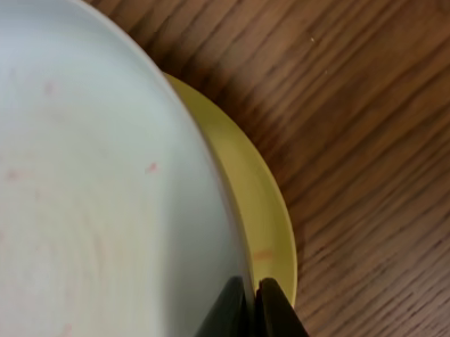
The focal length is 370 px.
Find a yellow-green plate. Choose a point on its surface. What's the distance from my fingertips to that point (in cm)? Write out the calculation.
Where the fingertips would meet: at (249, 298), depth ≈ 9.5 cm
Yellow-green plate: at (258, 196), depth ≈ 16.3 cm
Forward = object depth − fingertip depth = 16.3 − 9.5 = 6.8 cm
Right of the fingertips ≈ 0.4 cm
Down from the fingertips ≈ -2.0 cm
Total distance = √(forward² + right² + down²) = √(6.8² + 0.4² + (-2.0)²) = 7.1 cm
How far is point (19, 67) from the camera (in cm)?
12.2
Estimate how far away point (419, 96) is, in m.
0.154
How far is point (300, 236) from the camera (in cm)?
17.1
